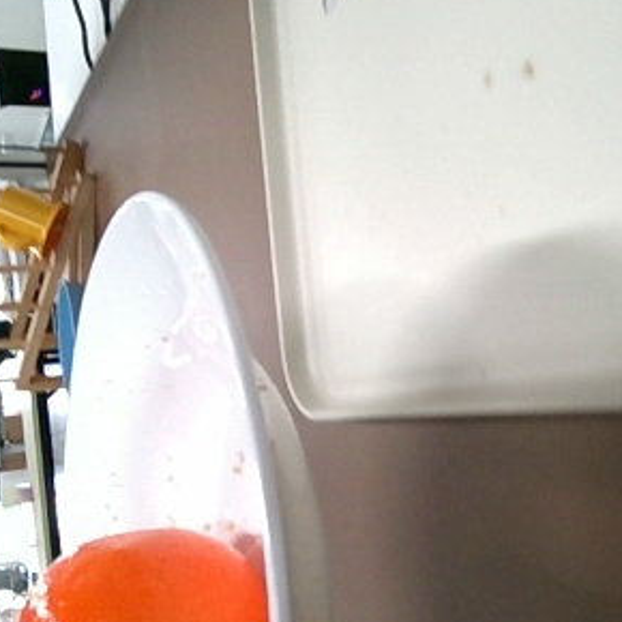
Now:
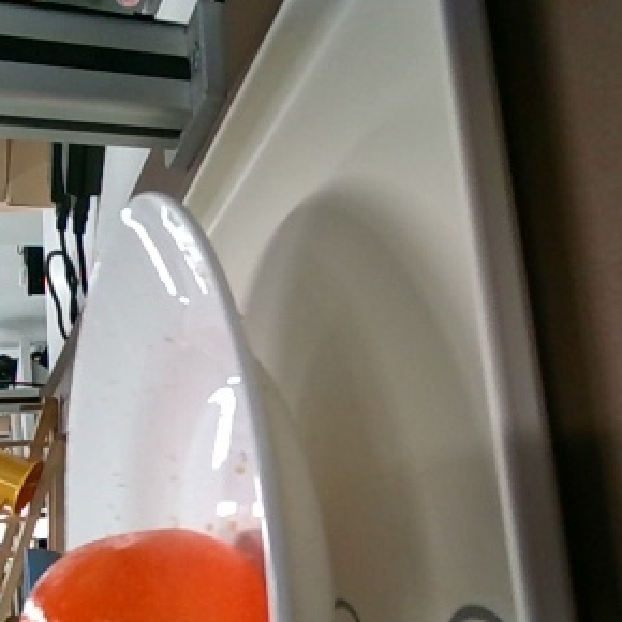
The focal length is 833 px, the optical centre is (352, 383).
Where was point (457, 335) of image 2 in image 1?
out of view
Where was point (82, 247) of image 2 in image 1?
out of view
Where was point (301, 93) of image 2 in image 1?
out of view
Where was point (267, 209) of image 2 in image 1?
out of view
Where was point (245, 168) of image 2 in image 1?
out of view
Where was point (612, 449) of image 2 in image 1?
out of view
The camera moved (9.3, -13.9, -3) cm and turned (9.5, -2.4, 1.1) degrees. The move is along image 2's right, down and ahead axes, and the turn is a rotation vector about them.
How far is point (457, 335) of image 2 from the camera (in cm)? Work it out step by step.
Same point in image 1: out of view, so can't triangulate
Estimated depth ≈ 15.9 cm
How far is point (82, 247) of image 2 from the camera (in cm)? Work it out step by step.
Same point in image 1: out of view, so can't triangulate
Estimated depth ≈ 79.1 cm
